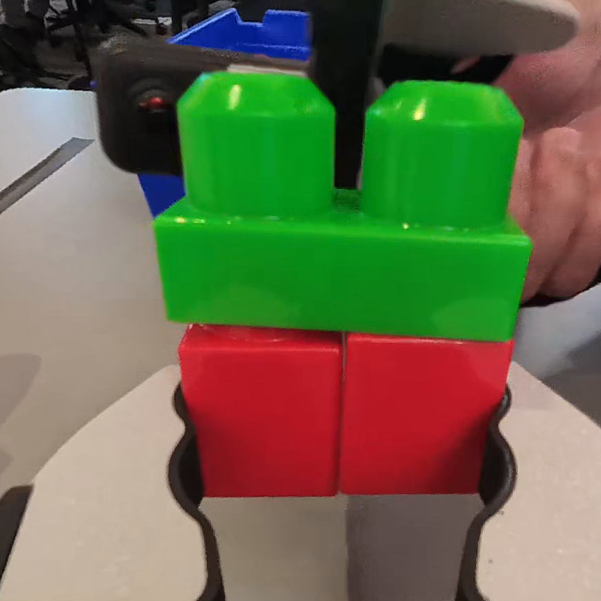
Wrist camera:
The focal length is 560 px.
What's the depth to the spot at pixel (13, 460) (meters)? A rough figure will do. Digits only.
0.27
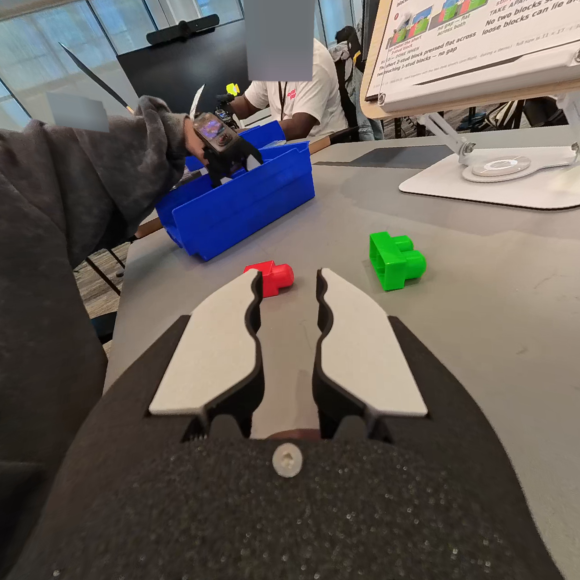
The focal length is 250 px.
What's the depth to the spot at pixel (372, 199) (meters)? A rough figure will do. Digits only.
0.42
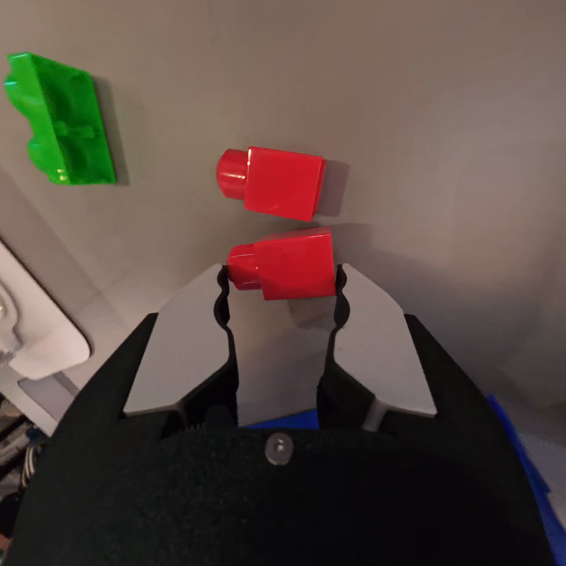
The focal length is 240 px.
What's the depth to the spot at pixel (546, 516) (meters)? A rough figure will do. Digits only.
0.15
